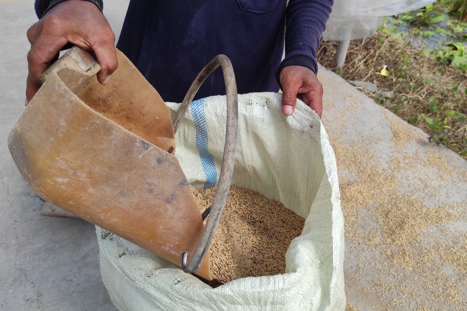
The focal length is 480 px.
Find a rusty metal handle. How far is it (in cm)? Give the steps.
Position in the image: (225, 157)
Opposite edges: (195, 271), (221, 54)
Apparent span = sqrt((221 - 195)^2 + (271 - 54)^2) = 219 px
Real span ≈ 29.3 cm
Depth = focal length * real span / apparent span = 480 * 29.3 / 219 = 64.2 cm
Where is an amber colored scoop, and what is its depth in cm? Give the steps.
Position in the image: (109, 155)
Opposite edges: (43, 75), (209, 278)
Apparent span = sqrt((209 - 43)^2 + (278 - 75)^2) = 262 px
Real span ≈ 33.6 cm
Depth = focal length * real span / apparent span = 480 * 33.6 / 262 = 61.6 cm
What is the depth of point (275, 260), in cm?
89.3
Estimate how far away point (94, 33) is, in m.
0.686
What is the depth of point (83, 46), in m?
0.684
